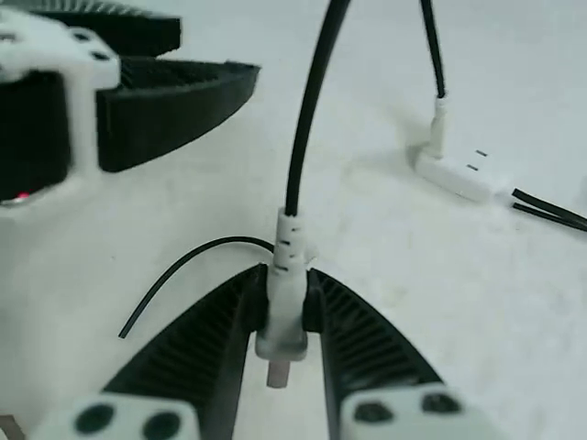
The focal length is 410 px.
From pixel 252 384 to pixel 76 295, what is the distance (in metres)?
0.118

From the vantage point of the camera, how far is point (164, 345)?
9.4 centimetres

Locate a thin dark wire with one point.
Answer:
(181,263)

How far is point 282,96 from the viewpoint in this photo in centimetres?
30.1

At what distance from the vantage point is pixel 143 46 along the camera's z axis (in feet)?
0.496

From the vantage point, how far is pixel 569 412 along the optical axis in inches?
7.96

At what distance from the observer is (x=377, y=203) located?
0.259m

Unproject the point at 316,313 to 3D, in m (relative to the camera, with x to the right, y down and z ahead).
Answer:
(0.005, 0.027, 0.119)

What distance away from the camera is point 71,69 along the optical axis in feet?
0.316

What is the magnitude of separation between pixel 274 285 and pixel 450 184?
172 mm

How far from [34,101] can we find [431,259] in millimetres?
206

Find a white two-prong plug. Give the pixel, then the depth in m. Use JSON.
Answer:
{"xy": [282, 313], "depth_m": 0.125}

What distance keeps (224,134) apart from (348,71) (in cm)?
10.4

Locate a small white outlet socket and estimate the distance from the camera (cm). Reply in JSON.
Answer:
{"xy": [463, 177], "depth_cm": 25.6}

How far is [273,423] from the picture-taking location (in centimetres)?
20.8

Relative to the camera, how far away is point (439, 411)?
0.242ft

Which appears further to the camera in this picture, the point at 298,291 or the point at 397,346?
the point at 298,291

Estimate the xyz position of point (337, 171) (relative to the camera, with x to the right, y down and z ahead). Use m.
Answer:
(0.024, -0.032, 0.270)

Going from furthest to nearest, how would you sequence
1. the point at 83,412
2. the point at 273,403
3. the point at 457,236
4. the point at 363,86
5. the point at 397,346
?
the point at 363,86 > the point at 457,236 > the point at 273,403 > the point at 397,346 > the point at 83,412

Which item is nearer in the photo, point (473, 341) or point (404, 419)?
point (404, 419)
